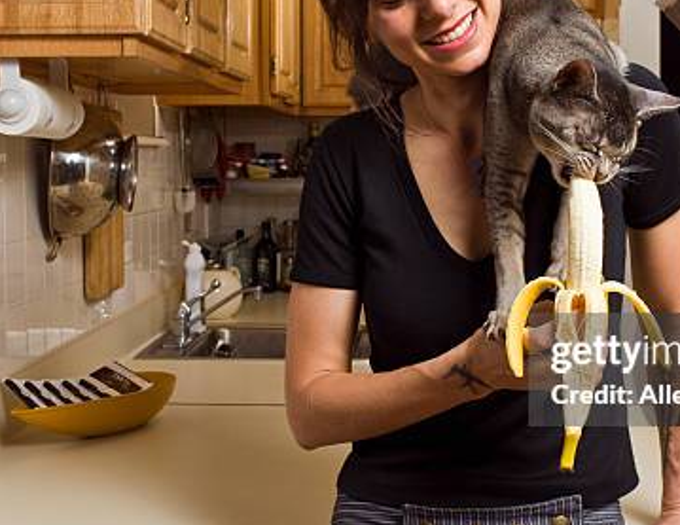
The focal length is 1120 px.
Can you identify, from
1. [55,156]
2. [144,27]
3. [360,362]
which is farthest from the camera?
[360,362]

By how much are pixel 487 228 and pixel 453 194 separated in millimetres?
57

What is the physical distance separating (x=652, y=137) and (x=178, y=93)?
165 centimetres

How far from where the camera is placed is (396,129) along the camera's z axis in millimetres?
1178

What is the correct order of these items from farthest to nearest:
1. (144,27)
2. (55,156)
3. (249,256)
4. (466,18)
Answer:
(249,256)
(55,156)
(144,27)
(466,18)

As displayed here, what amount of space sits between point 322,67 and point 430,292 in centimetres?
245

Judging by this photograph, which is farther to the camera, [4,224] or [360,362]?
[360,362]

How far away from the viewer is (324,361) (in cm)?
120

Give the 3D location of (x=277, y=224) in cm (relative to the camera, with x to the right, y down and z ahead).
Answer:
(-22, -13, 390)

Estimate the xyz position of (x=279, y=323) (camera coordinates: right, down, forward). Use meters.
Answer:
(-0.17, 0.17, 3.12)

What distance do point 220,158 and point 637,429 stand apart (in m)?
2.09

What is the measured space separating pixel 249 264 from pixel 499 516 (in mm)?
2694

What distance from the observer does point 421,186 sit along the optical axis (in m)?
1.15

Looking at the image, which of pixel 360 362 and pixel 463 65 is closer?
pixel 463 65

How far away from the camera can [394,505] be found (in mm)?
1214

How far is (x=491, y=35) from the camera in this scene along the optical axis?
3.27ft

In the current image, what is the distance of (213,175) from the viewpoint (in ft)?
12.3

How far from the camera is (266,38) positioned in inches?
123

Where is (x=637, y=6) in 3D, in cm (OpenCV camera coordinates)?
(66, -57, 242)

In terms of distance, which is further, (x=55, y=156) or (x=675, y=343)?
(x=55, y=156)

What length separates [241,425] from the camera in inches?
81.7

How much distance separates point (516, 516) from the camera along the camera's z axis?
1.18 metres

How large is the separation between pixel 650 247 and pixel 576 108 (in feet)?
1.34
